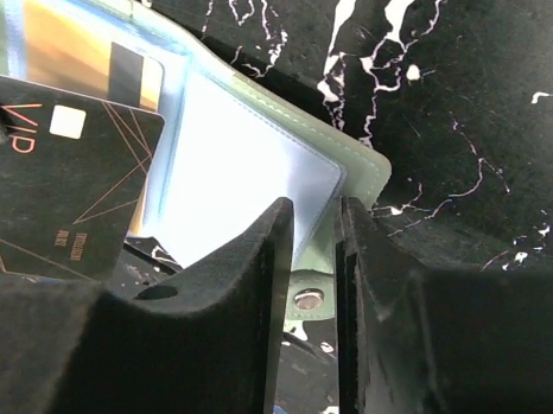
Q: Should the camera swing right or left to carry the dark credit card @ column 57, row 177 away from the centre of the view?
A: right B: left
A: A
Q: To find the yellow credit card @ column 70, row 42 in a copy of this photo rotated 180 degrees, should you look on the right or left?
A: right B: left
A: A
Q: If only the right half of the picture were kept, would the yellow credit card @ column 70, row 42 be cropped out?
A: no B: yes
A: B
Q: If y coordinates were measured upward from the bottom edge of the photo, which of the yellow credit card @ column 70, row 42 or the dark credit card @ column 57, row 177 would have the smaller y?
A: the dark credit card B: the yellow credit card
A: A
